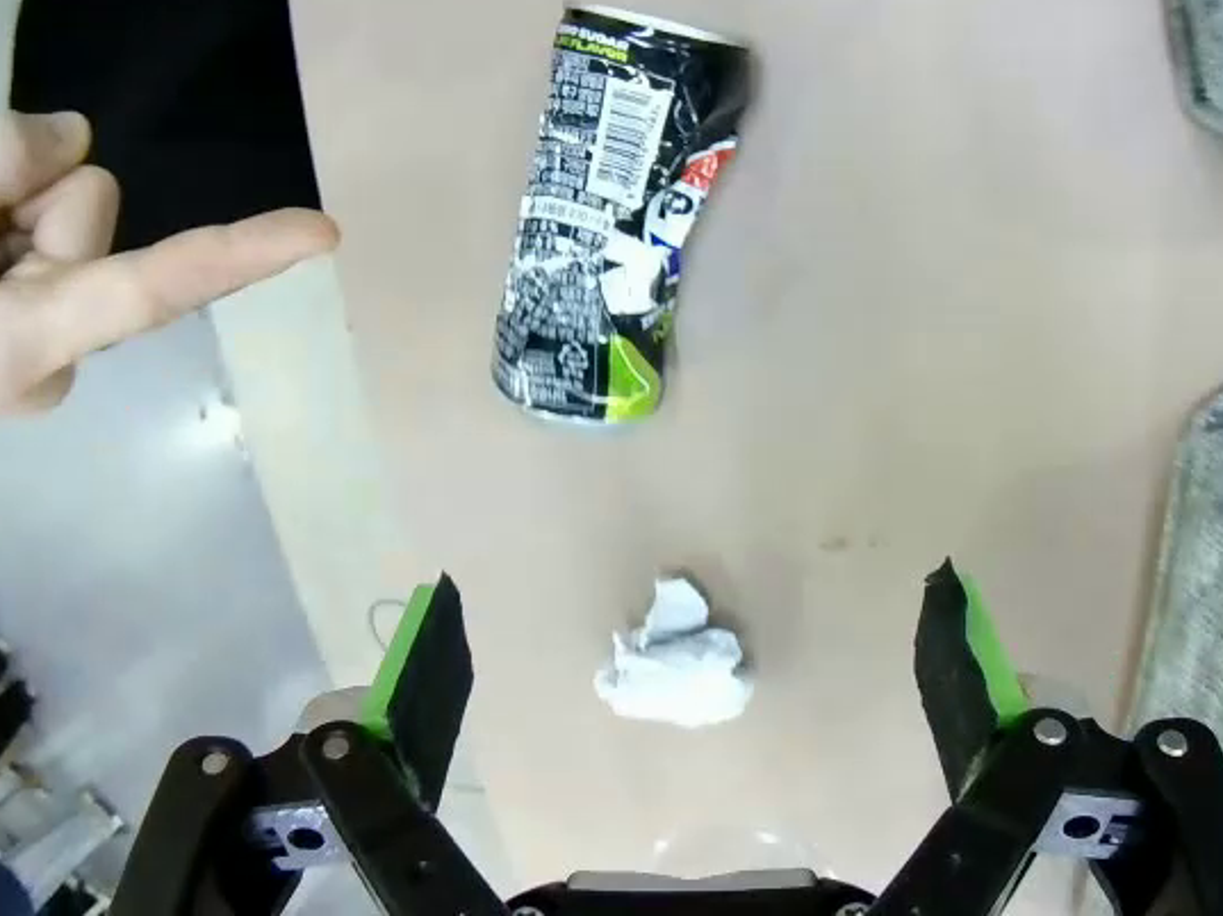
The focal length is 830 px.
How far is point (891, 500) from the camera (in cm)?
24.9
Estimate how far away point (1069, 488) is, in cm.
22.9
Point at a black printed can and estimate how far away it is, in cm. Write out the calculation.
Location: (606, 244)
Endpoints: (579, 422), (662, 21)
Size in pixels = √((662 - 579)² + (422 - 21)²) = 409 px
Physical size ≈ 10.6 cm
Distance = focal length × physical size / size in pixels = 830 × 10.6 / 409 = 21.5 cm
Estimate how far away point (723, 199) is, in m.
0.238
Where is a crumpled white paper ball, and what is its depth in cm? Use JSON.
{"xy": [675, 659], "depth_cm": 26.1}
